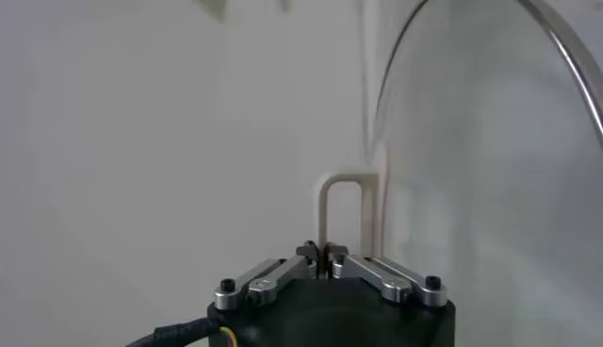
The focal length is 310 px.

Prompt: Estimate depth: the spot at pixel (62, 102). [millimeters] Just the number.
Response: 579

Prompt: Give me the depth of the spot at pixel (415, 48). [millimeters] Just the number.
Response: 311

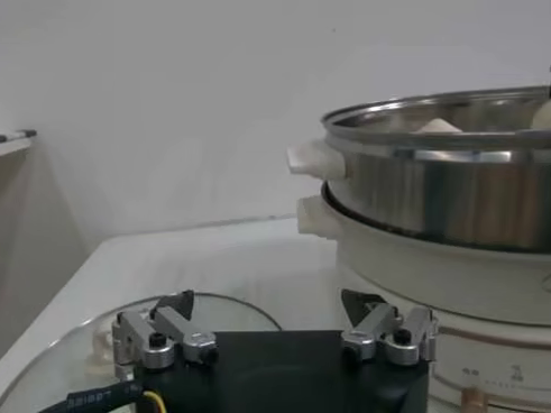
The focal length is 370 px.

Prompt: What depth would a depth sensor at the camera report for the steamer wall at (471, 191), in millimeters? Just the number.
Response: 236

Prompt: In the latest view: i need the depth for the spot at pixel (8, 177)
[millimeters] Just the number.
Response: 658

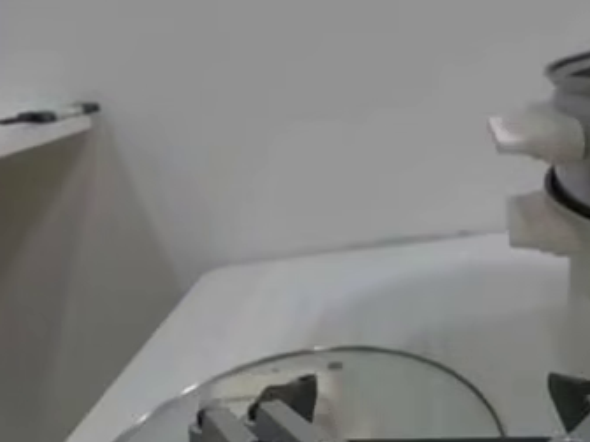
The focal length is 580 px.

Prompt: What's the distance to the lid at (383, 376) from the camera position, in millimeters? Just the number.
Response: 442

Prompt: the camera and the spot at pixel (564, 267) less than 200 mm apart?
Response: No

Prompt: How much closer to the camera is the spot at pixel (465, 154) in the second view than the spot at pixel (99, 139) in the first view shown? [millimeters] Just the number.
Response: 359

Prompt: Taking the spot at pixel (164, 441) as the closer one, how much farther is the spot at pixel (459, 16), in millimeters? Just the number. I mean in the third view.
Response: 183

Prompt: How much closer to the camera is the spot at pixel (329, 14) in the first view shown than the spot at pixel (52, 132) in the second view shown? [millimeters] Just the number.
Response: 89

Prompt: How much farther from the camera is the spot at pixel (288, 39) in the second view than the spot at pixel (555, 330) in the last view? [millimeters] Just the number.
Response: 166

